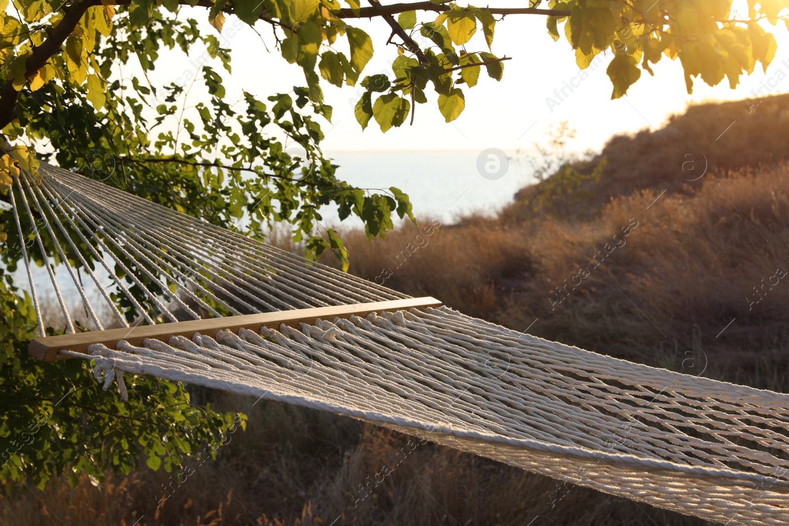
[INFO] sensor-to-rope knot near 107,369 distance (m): 1.6
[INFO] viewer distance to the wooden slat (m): 2.1
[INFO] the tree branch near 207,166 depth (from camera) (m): 2.8
